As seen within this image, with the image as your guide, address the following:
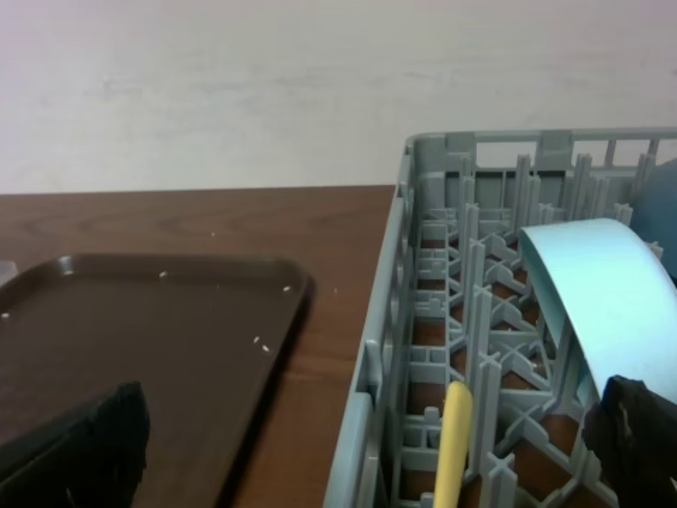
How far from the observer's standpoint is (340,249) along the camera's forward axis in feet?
1.548

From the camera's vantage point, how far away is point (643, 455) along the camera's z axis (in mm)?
78

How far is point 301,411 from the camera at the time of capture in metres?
0.305

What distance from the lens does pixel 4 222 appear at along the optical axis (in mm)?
621

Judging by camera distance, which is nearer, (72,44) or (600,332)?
(600,332)

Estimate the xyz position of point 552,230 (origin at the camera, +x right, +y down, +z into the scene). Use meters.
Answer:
(0.108, -0.012, 0.225)

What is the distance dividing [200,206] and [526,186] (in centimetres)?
39.5

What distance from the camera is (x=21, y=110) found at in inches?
24.98

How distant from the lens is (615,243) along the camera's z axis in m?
0.206

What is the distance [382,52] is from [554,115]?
211 millimetres

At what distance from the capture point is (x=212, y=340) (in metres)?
0.369

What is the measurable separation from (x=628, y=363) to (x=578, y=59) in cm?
42.2

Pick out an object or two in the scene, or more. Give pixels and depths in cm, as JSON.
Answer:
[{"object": "light blue cup", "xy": [617, 305], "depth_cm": 18.5}]

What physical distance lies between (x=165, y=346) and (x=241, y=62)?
35.1 cm

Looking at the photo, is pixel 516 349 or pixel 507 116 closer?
pixel 516 349

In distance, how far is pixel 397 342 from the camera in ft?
0.869

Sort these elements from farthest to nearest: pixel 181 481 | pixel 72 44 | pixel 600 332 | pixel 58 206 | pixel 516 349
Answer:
1. pixel 58 206
2. pixel 72 44
3. pixel 516 349
4. pixel 181 481
5. pixel 600 332

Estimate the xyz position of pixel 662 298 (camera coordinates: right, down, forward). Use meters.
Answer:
(0.136, 0.019, 0.184)
